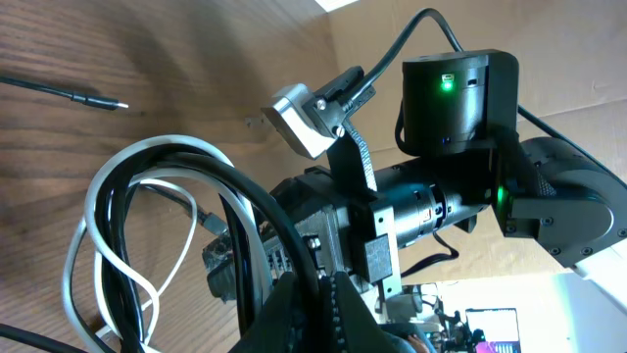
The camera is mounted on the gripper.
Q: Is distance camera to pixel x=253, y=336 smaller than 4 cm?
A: Nope.
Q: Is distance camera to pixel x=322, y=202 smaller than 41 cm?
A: Yep.
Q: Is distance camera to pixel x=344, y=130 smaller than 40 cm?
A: Yep.
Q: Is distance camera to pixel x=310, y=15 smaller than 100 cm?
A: Yep.
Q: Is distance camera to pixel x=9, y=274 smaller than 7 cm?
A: Nope.
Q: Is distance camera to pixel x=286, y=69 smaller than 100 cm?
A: Yep.
